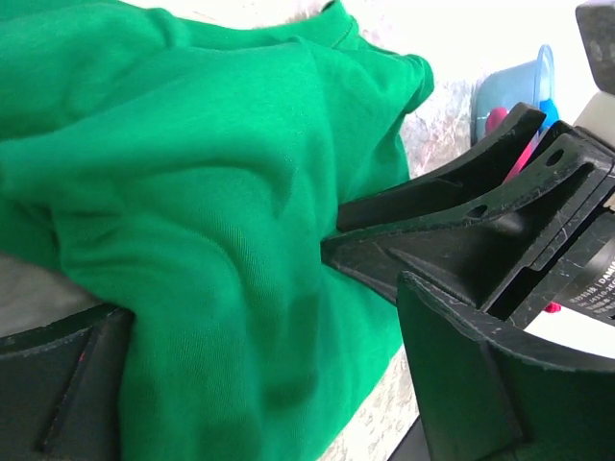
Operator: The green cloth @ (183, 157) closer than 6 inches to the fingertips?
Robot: yes
